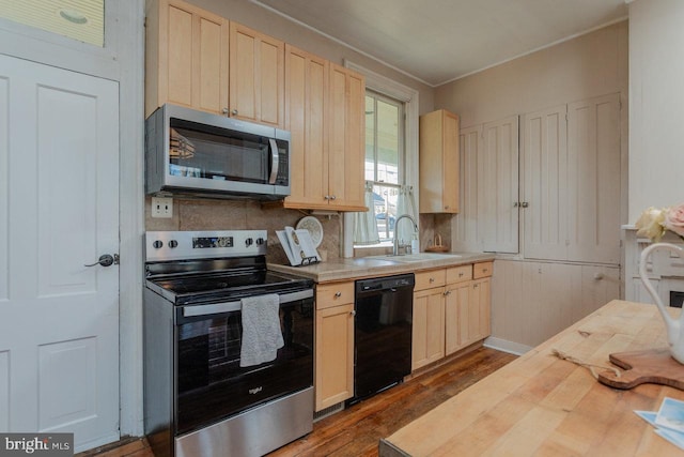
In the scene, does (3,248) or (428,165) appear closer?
(3,248)

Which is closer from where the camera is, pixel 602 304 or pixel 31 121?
pixel 31 121

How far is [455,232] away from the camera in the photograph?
3.85 meters

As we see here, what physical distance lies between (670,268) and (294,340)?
8.45 ft

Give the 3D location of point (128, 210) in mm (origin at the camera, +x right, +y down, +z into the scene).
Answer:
(-1233, -105, 1977)

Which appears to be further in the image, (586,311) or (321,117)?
(586,311)

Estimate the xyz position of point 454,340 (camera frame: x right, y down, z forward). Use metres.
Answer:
(1.01, 1.00, 3.06)

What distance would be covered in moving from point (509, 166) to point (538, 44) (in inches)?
43.4

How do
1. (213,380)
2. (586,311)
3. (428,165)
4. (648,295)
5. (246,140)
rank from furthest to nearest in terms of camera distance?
(428,165) → (586,311) → (648,295) → (246,140) → (213,380)

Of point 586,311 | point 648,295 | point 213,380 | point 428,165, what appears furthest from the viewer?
point 428,165

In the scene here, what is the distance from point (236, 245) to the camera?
2.29m

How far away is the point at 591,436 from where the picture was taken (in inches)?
25.6

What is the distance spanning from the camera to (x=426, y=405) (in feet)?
7.80

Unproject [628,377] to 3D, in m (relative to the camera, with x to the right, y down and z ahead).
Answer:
(0.73, 0.38, 0.87)

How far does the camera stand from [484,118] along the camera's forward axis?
11.8 ft

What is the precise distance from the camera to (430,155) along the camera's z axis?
3703 mm

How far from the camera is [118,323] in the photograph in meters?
1.95

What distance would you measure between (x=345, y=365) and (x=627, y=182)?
2.58 meters

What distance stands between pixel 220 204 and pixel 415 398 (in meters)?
1.93

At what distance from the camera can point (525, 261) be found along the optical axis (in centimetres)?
329

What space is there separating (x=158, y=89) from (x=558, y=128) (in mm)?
3175

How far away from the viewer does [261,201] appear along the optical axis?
97.0 inches

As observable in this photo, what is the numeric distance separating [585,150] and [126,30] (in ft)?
11.4
